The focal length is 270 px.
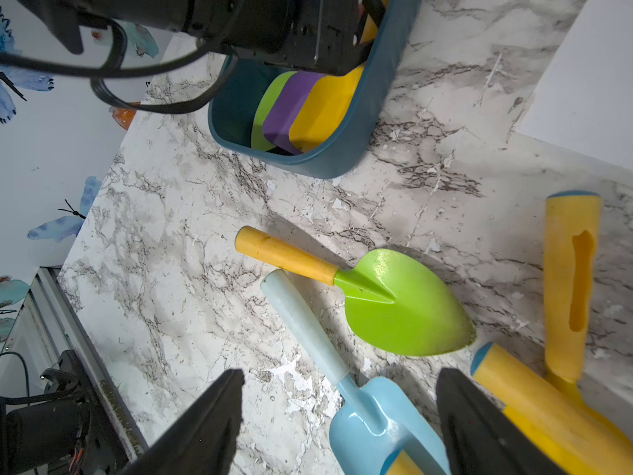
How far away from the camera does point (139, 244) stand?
0.40 meters

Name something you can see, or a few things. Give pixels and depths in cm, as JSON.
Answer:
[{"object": "light-blue shovel", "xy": [306, 324], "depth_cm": 22.2}]

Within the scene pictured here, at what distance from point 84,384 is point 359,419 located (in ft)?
1.28

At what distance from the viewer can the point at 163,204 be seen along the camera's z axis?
0.39m

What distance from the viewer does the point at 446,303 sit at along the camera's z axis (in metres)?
0.18

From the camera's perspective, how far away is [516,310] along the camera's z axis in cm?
17.4

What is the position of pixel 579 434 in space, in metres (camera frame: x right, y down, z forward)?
(0.135, 0.094, 0.128)

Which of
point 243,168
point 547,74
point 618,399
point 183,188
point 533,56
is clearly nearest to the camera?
point 618,399

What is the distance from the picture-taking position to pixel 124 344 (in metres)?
0.37

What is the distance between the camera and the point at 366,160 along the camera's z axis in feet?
0.82

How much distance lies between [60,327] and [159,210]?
0.26 m

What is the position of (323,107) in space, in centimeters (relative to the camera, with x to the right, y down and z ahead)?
(0.7, -10.9, 23.7)

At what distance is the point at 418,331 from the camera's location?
19.4 cm

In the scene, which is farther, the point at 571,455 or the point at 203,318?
the point at 203,318

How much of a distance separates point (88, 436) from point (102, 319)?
0.438ft

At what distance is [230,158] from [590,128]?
0.34 m

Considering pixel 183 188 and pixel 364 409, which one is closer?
pixel 364 409

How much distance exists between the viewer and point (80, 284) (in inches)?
17.92
